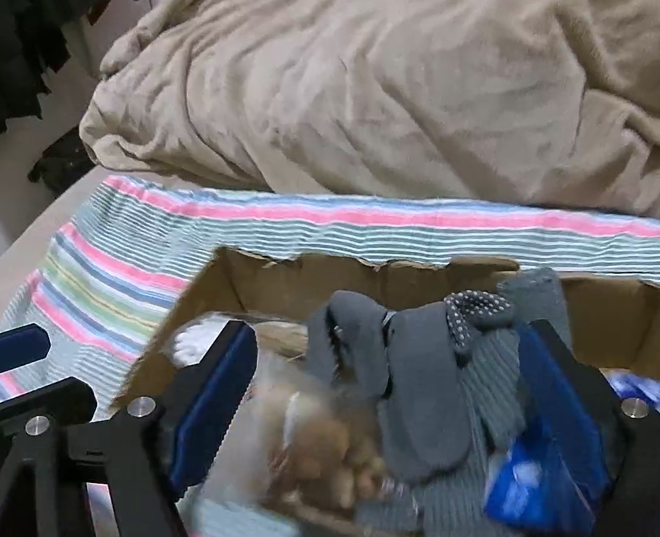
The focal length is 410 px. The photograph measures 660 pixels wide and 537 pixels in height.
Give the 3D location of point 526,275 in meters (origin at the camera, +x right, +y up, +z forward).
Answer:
(0.087, -0.005, 0.166)

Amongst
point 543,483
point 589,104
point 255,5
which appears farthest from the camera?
point 255,5

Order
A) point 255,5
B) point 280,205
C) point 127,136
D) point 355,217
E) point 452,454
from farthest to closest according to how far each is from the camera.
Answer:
point 127,136, point 255,5, point 280,205, point 355,217, point 452,454

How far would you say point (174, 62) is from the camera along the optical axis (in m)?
0.47

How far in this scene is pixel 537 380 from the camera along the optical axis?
0.10m

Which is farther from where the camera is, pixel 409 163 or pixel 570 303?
pixel 409 163

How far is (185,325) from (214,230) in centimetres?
16.5

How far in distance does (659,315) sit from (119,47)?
78.3 centimetres

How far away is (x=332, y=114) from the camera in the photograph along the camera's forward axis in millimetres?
343

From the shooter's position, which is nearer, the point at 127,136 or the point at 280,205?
the point at 280,205

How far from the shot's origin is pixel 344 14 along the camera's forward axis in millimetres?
417

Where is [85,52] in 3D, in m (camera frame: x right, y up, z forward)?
(-1.015, 0.795, 1.227)

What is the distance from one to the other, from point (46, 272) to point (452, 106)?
1.392 feet

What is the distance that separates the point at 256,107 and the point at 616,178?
0.35 metres

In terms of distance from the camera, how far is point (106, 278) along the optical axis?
0.37 meters

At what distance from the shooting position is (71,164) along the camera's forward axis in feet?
4.02

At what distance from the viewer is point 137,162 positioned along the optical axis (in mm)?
585

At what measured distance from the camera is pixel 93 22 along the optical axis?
121.5 cm

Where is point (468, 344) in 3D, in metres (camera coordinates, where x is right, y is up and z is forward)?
(0.053, -0.031, 0.151)

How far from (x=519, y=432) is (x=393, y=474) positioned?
5.0 cm

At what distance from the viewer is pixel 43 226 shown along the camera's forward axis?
0.56 m

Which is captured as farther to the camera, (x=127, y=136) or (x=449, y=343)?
(x=127, y=136)

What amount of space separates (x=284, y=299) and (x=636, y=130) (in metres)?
0.27
